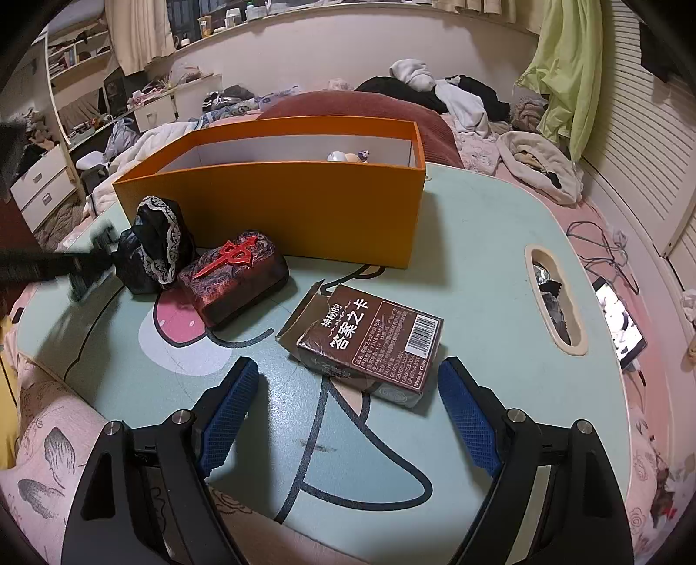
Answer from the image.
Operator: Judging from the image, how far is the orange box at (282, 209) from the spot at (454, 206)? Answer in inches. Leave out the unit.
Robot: 5.9
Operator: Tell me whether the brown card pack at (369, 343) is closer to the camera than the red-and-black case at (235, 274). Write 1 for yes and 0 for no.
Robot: 1
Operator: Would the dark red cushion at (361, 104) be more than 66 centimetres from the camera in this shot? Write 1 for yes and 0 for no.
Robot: 0
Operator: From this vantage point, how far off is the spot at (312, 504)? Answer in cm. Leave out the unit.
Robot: 8.3
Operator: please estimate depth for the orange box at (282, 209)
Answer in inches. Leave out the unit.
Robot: 5.7
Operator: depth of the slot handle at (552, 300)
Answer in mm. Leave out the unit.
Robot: 148
